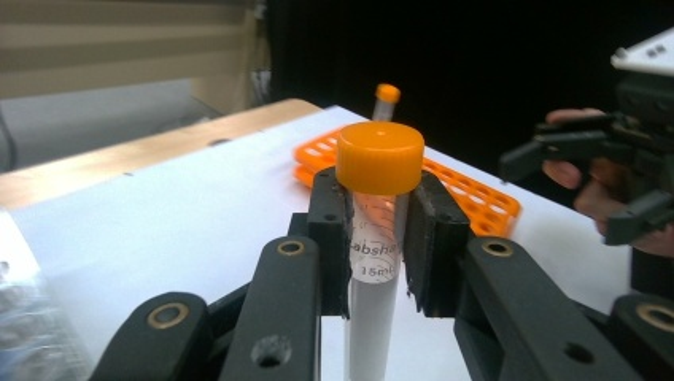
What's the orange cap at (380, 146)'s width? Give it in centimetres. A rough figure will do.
Around 2cm
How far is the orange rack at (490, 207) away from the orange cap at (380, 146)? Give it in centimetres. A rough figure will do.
Around 33cm
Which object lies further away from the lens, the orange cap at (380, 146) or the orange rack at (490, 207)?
The orange rack
